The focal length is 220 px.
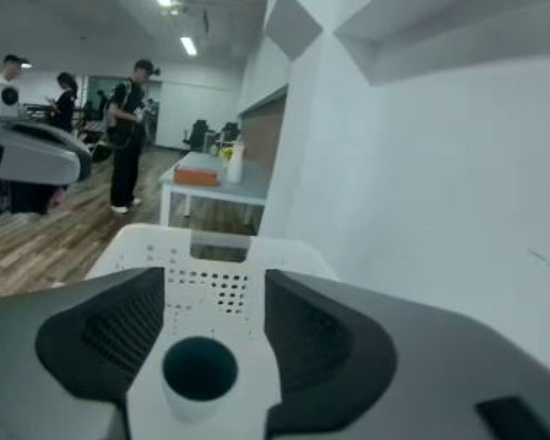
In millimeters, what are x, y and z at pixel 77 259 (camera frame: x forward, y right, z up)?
(1216, -1413, -398)

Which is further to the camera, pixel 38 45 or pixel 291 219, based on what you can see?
pixel 38 45

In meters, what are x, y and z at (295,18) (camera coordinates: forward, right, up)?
(0.602, 0.131, 0.729)

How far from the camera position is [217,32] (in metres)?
3.435

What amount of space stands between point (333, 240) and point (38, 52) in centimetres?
763.8

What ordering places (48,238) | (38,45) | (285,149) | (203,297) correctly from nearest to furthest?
1. (203,297)
2. (285,149)
3. (48,238)
4. (38,45)

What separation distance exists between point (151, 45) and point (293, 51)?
5496 millimetres

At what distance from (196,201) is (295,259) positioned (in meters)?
3.071

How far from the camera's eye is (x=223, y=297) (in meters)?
0.337

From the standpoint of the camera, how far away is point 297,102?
0.848 metres

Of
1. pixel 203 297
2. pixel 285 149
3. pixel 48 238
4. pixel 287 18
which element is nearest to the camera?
pixel 203 297

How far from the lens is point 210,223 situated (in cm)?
265.6

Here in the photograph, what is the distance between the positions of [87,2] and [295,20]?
5.174 metres

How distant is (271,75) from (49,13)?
606.5 centimetres

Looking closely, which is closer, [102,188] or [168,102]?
[102,188]

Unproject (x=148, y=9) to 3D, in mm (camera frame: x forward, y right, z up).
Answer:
(2425, -2283, 4107)

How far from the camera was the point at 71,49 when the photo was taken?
9.224 feet

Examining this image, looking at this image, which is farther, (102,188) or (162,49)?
(162,49)

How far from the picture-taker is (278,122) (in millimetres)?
2054

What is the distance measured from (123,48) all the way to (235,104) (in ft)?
11.324

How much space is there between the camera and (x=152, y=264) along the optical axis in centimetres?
27.9

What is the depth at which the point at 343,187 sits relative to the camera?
32.13 inches

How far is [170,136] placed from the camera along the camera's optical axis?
4813mm
